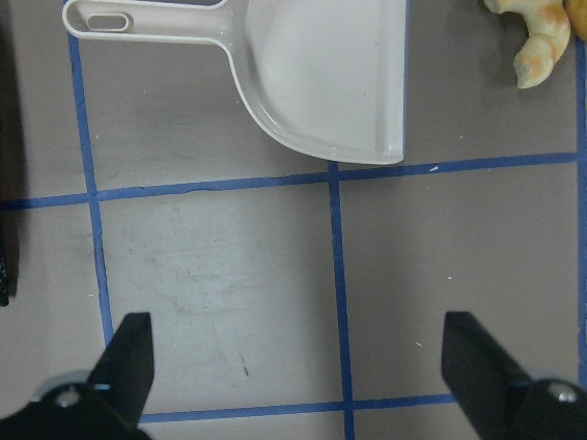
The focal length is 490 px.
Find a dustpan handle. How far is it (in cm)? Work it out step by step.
Position in the image: (90, 18)
Opposite edges: (62, 16), (230, 26)
Size in pixels = √((230 − 62)² + (26 − 16)²) = 168 px
Real size ≈ 13.0 cm
Distance from the camera = focal length × real size ÷ size in pixels = 490 × 13.0 ÷ 168 = 37.9 cm
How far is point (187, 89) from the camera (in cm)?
46.6
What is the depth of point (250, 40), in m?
0.455
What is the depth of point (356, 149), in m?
0.464
